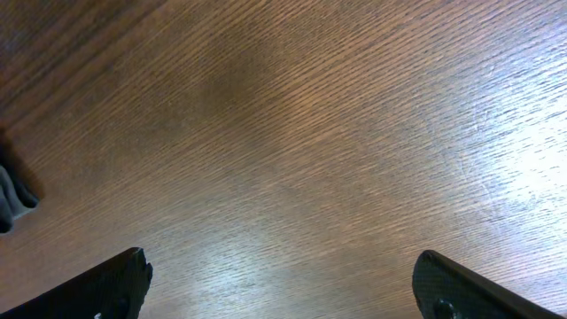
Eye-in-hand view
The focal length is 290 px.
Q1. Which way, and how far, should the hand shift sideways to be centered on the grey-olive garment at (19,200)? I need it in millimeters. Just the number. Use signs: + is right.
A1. -221

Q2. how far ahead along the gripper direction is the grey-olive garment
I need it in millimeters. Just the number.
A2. 130

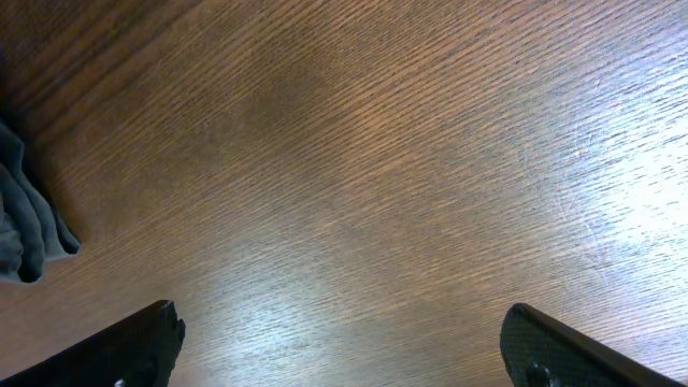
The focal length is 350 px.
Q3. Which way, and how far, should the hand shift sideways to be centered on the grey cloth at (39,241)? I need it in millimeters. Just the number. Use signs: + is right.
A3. -198

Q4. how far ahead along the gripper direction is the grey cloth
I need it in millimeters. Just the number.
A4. 119

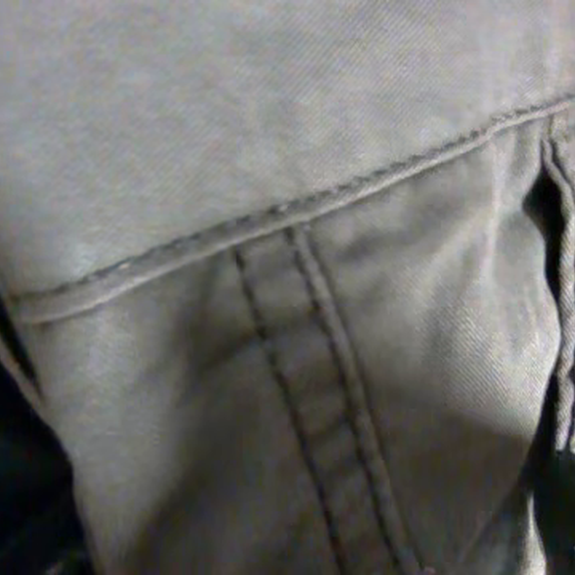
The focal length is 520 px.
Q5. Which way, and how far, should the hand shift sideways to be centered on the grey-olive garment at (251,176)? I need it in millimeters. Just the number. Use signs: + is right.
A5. -8

